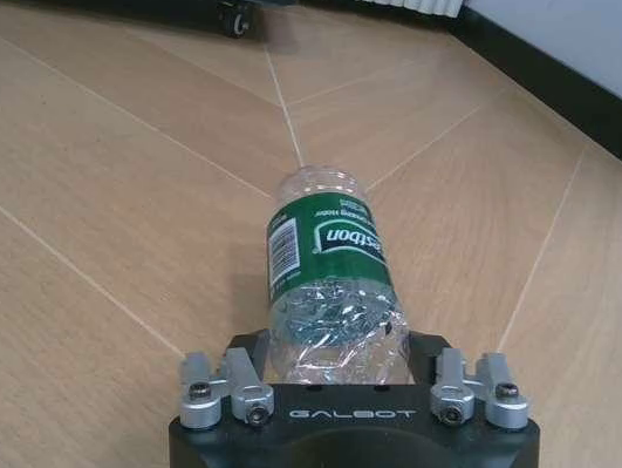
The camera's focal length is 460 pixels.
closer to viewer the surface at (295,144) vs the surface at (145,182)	the surface at (145,182)
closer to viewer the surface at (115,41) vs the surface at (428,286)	the surface at (428,286)
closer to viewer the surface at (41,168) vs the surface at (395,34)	the surface at (41,168)
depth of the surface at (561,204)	0.45 meters
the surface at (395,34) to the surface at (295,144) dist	0.54 meters
